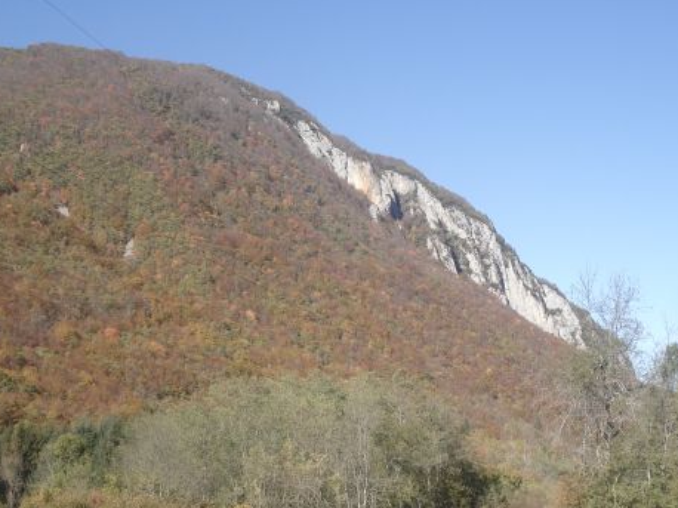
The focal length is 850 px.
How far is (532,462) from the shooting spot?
165ft

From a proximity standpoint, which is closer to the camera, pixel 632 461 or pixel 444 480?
pixel 632 461

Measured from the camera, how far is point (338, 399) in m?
53.8

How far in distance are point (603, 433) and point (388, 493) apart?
1286 centimetres

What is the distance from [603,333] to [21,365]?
52.9 metres

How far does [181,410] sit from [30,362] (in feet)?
79.4

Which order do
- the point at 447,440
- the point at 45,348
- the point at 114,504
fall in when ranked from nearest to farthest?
the point at 114,504
the point at 447,440
the point at 45,348

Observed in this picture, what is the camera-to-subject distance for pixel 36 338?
3168 inches

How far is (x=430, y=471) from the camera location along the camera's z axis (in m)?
50.1

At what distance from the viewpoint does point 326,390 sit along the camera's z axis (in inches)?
2227

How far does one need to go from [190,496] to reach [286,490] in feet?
24.1

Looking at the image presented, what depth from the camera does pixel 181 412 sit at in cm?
6012

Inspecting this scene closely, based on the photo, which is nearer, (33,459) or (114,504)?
(114,504)

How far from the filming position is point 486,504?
5066 cm

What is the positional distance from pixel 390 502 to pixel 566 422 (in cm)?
1150

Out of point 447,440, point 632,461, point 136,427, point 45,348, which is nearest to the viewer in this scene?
point 632,461

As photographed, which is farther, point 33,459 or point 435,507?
point 33,459

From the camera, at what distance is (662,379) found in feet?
160

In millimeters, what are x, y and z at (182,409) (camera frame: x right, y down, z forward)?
(-11194, 11198, 61283)

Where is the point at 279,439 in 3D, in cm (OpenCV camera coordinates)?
(-359, 1110, 5067)

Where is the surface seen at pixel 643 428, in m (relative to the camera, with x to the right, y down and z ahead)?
(16.34, 9.37, 44.36)

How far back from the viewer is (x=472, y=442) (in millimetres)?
54445

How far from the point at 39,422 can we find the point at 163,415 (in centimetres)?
1589
